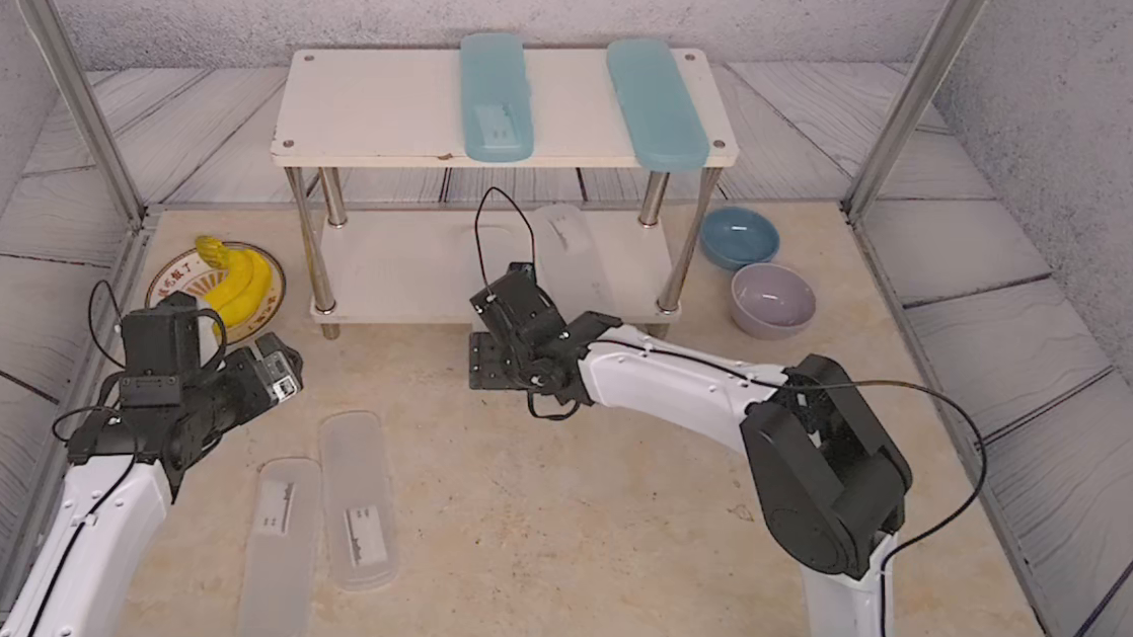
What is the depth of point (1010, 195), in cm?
94.1
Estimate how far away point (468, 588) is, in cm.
85.5
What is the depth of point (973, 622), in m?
0.83
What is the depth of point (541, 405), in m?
1.00
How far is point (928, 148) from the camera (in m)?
1.12
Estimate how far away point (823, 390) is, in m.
0.54
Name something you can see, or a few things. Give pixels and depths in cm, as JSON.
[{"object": "white two-tier shelf", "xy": [394, 223], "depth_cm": 112.7}, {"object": "blue ceramic bowl", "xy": [734, 238], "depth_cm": 116.9}, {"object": "decorated round plate", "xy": [184, 271], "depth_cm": 114.5}, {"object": "lilac ceramic bowl", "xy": [768, 301], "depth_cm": 108.1}, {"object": "yellow toy banana bunch", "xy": [240, 286], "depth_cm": 106.5}]
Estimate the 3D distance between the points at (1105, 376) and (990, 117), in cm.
34.7
